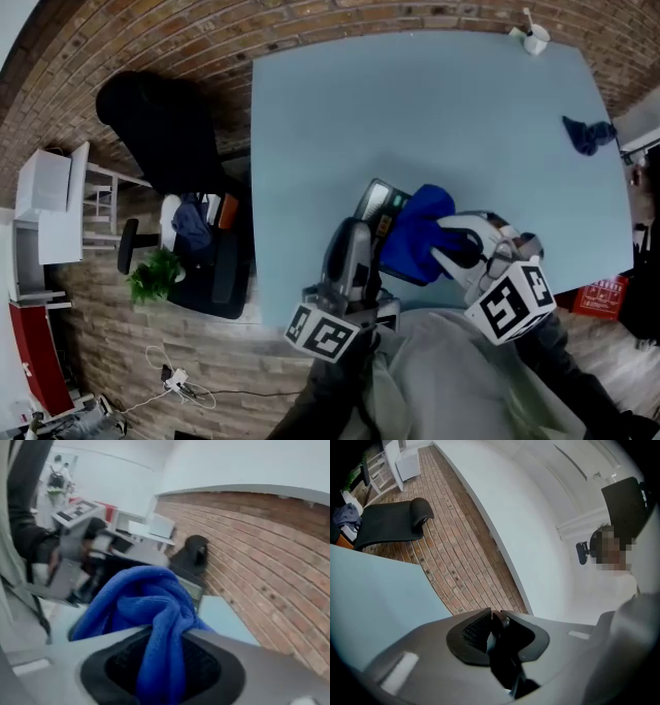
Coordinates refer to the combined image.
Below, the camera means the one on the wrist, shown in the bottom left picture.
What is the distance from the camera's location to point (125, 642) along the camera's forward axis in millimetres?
75

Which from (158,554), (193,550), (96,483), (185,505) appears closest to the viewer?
(158,554)

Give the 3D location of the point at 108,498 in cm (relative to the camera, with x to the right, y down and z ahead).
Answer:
(-161.6, -207.2, 307.1)

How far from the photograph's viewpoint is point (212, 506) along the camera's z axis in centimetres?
101.8

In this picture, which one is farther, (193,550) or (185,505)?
(185,505)

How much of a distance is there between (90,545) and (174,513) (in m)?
1.933

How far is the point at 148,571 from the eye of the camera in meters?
0.112

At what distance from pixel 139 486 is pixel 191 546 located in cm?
323.8

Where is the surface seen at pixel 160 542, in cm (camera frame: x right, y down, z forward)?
(-5.7, -40.2, 168.3)

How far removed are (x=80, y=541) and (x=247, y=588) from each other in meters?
0.749

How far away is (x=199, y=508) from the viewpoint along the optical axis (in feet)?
4.003

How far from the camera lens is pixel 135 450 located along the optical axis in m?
2.583

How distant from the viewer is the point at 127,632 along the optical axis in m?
0.090

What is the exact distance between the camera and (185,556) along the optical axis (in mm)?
1026

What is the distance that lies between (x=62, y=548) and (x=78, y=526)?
3.3 cm

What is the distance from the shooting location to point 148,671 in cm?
8.0

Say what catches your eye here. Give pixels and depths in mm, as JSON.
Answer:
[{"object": "cloth", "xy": [145, 602], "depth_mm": 103}]

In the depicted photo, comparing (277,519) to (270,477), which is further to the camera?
(277,519)
